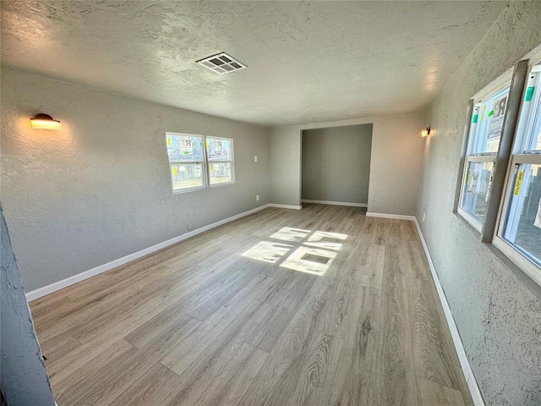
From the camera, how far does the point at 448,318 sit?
185 centimetres

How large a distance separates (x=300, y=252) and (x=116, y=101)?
331 cm

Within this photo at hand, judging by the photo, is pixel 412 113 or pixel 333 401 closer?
pixel 333 401

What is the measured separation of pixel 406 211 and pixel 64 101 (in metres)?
6.06

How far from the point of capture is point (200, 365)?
1527 mm

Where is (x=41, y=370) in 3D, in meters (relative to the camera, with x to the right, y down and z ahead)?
(-0.96, 0.70, 0.91)

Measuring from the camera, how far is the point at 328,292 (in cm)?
233

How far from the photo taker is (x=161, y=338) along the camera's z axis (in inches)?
69.6

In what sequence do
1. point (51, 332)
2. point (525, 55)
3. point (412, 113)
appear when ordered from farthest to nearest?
1. point (412, 113)
2. point (51, 332)
3. point (525, 55)

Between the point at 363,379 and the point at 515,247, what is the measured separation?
1171 mm

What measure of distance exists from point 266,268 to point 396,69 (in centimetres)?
270

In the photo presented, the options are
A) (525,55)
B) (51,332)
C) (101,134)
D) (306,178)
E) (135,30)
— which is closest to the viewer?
(525,55)

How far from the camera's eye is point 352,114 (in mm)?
4508

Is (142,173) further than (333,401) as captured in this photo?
Yes

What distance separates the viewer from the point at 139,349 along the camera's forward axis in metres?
1.67

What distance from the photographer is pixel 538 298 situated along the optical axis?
0.84m

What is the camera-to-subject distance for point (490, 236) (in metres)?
1.34

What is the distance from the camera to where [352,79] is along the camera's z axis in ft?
8.16

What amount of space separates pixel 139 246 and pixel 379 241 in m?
3.86

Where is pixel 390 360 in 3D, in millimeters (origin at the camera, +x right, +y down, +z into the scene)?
(852, 1115, 1529)

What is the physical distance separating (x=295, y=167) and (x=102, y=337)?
5.15m

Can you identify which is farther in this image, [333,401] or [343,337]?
[343,337]

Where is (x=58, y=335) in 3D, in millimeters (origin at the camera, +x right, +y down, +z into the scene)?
(-1790, 1119, 1828)
